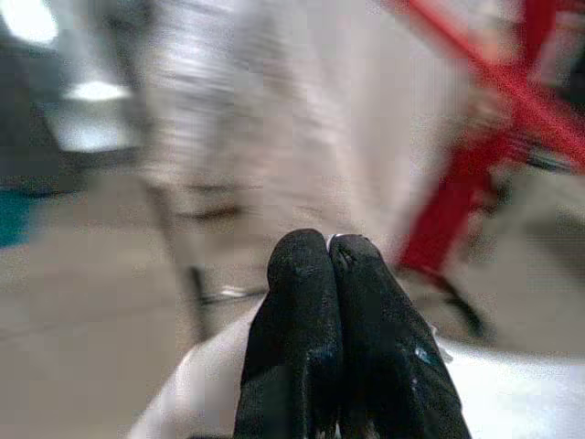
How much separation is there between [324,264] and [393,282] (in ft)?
0.045

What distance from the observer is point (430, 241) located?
851mm

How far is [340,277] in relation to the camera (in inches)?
3.03

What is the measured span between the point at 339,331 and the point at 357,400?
0.037 feet

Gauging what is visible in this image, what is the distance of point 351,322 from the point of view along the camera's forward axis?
6.5 centimetres

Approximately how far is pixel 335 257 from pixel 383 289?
0.058ft

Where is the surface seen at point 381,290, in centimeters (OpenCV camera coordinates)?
(1.5, 1.3, 6.9)

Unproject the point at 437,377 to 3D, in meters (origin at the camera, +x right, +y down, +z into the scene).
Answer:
(0.021, 0.024, 0.058)

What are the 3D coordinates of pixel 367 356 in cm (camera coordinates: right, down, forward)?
(1.1, 2.2, 6.0)

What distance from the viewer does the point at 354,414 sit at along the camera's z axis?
0.209 feet

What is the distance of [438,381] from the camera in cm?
5.7

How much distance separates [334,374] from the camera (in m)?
0.061

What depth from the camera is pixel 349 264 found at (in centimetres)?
7.8

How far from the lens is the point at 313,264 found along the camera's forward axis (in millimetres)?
75

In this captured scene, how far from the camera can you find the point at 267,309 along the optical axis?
0.230 feet
